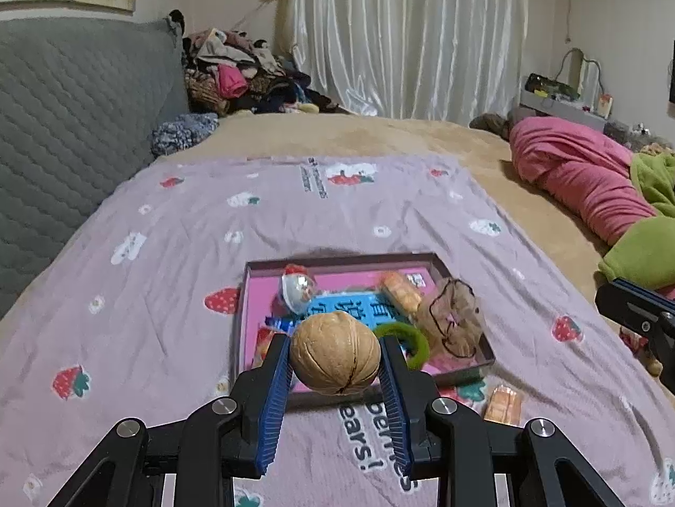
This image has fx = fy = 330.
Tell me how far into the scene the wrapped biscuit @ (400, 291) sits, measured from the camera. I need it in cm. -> about 45.4 cm
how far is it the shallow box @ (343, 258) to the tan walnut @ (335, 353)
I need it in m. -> about 0.416 m
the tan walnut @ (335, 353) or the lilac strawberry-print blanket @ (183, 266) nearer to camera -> the tan walnut
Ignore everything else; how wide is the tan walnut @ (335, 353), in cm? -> about 3.1 cm
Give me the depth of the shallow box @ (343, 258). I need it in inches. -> about 20.4 in
